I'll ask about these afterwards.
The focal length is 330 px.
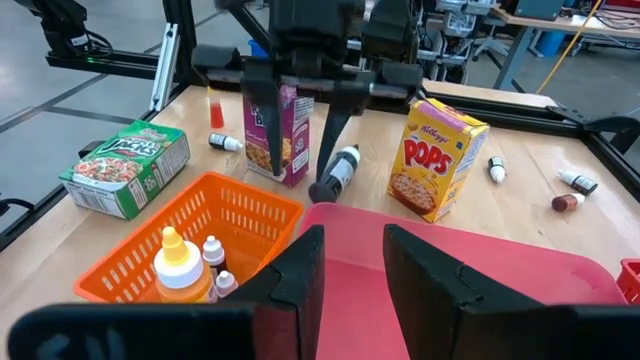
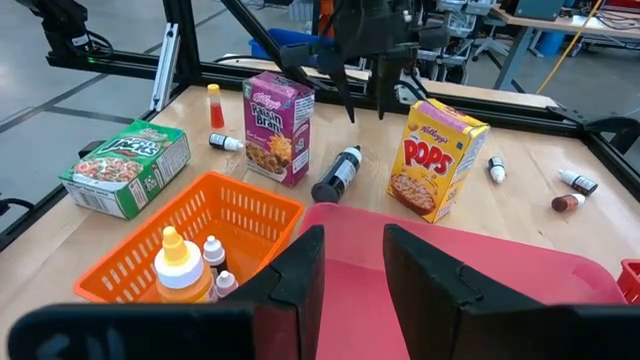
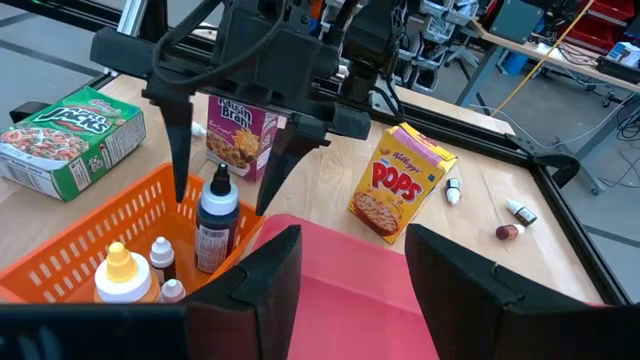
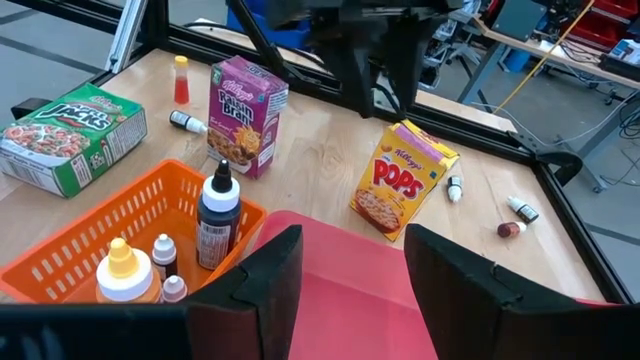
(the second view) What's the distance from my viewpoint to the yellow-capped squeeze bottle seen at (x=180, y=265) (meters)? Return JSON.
{"answer_m": 0.20}

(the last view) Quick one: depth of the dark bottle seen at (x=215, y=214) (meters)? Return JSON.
{"answer_m": 0.25}

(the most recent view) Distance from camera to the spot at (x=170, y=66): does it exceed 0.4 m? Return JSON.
{"answer": true}

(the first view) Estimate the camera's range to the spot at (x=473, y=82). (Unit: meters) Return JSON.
{"answer_m": 3.02}

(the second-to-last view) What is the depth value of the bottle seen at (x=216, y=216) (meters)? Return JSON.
{"answer_m": 0.25}

